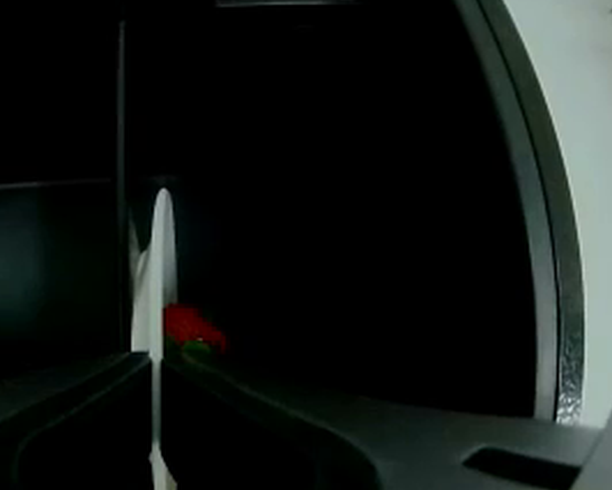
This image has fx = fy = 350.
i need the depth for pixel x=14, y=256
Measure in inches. 12.9 in
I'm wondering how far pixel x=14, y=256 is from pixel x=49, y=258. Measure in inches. 1.9 in
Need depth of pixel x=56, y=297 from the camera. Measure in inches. 13.6 in
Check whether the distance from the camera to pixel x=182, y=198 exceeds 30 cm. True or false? true
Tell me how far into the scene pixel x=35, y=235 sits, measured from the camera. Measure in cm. 33.9 cm
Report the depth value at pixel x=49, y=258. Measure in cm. 34.4 cm
